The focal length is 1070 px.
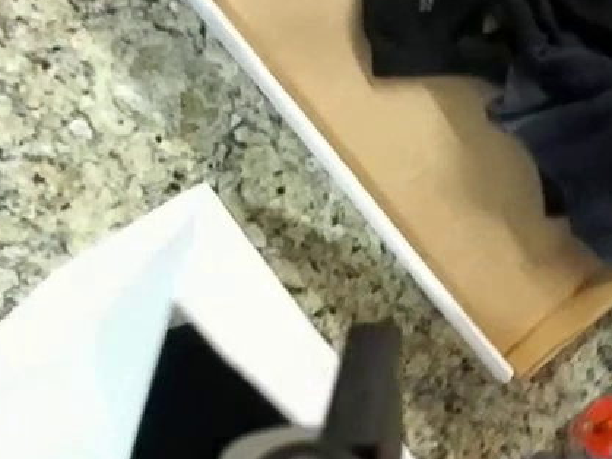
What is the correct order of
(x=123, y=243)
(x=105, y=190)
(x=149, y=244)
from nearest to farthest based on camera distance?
1. (x=149, y=244)
2. (x=123, y=243)
3. (x=105, y=190)

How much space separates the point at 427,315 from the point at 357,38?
0.566 ft

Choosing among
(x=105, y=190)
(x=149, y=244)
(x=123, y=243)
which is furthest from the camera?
(x=105, y=190)

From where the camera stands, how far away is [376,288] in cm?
65.6

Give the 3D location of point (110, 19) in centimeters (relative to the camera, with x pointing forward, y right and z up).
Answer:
(63.0, -10.5, 11.6)

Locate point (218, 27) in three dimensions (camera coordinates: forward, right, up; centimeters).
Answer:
(61.0, -4.6, 11.1)

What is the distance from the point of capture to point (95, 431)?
13.59 inches

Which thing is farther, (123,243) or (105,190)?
(105,190)

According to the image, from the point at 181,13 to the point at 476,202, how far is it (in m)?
0.20

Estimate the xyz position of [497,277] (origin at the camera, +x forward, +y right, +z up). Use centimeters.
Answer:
(65.9, 11.9, -2.9)

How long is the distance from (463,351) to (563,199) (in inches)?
4.59

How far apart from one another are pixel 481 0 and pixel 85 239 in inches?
10.44

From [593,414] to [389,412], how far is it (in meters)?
0.55

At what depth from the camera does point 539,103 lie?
617mm

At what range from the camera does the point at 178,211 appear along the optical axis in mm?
547

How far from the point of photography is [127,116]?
0.63 meters

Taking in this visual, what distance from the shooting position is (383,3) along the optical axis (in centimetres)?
63.2

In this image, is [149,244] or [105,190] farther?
[105,190]

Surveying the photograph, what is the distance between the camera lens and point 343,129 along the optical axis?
64.4cm

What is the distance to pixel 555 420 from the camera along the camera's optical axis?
2.213 ft

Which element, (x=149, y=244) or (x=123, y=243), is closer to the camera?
(x=149, y=244)

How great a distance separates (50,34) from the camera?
0.63 m

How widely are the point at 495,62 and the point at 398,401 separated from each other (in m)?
0.51
